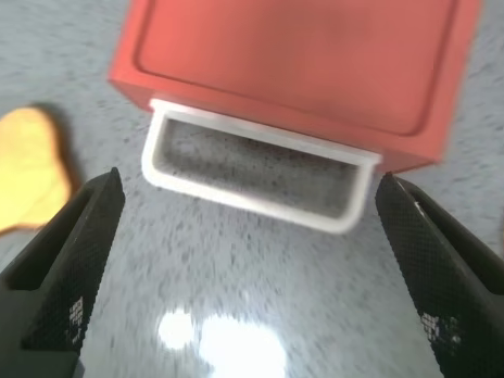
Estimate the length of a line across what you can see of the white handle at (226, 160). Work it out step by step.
Real span ≈ 14.9 cm
Opposite edges: (146, 140), (365, 196)
Apparent span = √((365 - 146)² + (196 - 140)²) = 226 px
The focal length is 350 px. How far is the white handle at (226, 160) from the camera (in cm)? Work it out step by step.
Distance from the camera = focal length × real span / apparent span = 350 × 14.9 / 226 = 23.1 cm
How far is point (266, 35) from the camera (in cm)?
20.5
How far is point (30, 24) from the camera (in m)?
0.30
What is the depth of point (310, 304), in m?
0.27
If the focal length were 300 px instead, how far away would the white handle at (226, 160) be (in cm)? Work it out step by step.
Distance from the camera = focal length × real span / apparent span = 300 × 14.9 / 226 = 19.8 cm
